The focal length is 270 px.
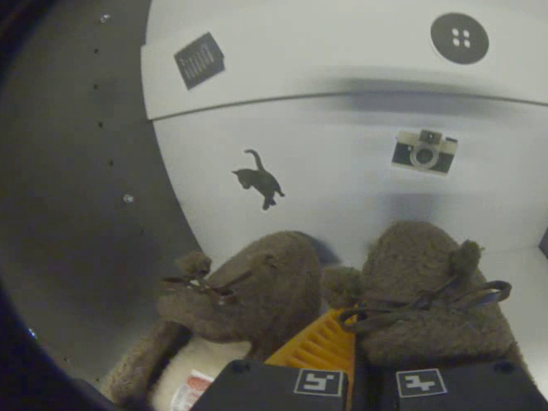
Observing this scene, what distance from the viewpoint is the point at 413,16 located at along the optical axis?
10.8 cm

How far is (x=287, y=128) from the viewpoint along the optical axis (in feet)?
0.58

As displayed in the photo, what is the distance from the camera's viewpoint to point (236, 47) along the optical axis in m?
0.15

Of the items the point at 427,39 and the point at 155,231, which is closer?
the point at 427,39

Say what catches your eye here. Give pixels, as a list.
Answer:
- shoe cabinet [84,165]

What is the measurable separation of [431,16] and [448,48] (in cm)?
2.7

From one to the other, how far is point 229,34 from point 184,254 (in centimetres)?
21.5

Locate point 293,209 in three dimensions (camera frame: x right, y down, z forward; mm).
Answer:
(16, 4, 217)

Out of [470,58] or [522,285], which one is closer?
[470,58]

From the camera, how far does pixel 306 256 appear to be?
187 millimetres

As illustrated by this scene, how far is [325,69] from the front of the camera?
14.7cm

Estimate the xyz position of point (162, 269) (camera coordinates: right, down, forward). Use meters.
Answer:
(-0.103, 0.062, 0.220)

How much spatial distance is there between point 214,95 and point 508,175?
232mm

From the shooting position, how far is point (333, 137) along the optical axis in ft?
0.57

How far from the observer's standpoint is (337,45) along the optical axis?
13.5cm

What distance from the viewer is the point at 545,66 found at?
3.40 inches

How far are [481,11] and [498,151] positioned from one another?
0.12m
